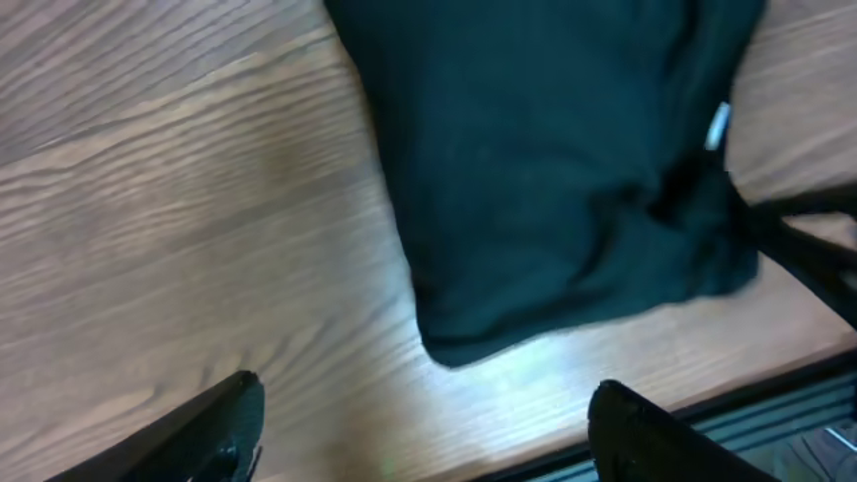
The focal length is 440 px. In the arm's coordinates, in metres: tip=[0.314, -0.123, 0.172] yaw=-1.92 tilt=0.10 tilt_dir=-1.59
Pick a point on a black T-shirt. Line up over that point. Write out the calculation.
Black T-shirt: pixel (537, 174)
Going straight down, the gripper lands at: (401, 185)
Gap right in the picture ≈ 0.073 m
Gap up in the picture ≈ 0.007 m
Picture right, in the arm's axes = (cos(yaw), sin(yaw)) = (cos(-1.92), sin(-1.92)) = (-0.342, -0.940)
Picture up, in the arm's axes = (-sin(yaw), cos(yaw)) = (0.940, -0.342)
Move = gap right * picture right + gap up * picture up = 0.073 * (-0.342, -0.940) + 0.007 * (0.940, -0.342) = (-0.018, -0.071) m
Target = tip + move = (0.314, -0.123) + (-0.018, -0.071) = (0.296, -0.194) m
Length of the move = sqrt((-0.018)^2 + (-0.071)^2) = 0.073 m
Lined up before moving (within 0.02 m)? 0.073 >= 0.02, so no
